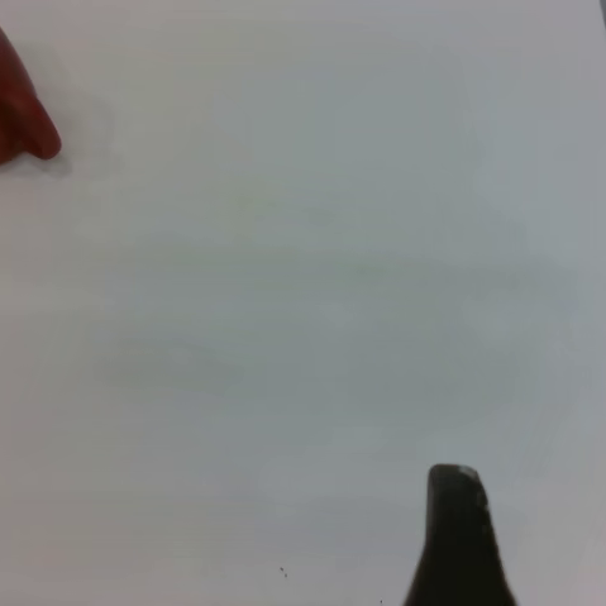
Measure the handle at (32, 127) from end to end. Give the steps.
Actual span ≈ 5.7 cm
Edges: (8, 87), (51, 158)
Apparent span = √((51 - 8)² + (158 - 87)²) = 83 px
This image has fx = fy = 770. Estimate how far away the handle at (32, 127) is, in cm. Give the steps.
Depth = focal length × actual span / apparent span = 770 × 5.7 / 83 = 52.9 cm
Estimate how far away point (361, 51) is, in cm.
65.0
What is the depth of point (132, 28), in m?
0.65
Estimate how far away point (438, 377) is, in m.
0.51
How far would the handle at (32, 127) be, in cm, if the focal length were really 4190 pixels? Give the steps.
Depth = focal length × actual span / apparent span = 4190 × 5.7 / 83 = 287.7 cm
